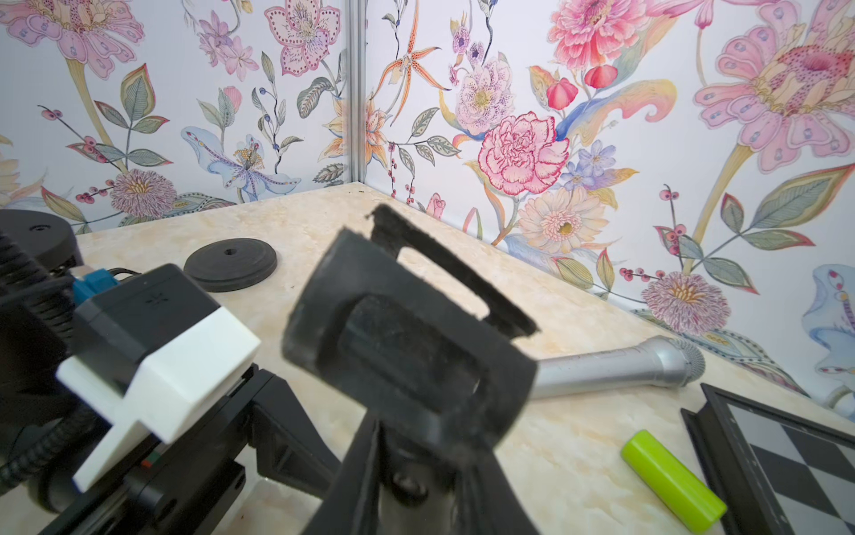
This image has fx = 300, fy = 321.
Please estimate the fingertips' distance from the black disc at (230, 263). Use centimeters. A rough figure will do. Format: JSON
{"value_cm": 40}

